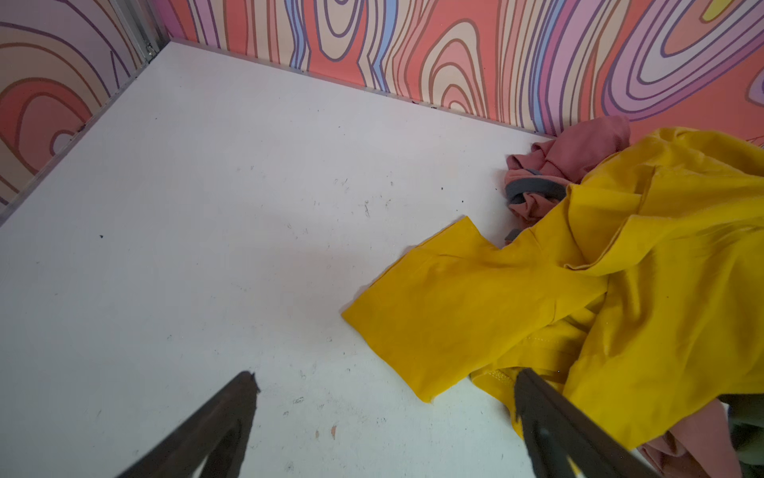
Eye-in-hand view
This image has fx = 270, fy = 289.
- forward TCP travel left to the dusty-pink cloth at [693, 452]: 4.4 cm
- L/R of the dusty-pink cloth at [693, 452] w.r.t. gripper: Right
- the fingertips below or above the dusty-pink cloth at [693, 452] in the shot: Above
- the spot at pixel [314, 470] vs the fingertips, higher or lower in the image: Lower
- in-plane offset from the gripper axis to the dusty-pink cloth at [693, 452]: Right 22.8 cm; down 13.3 cm
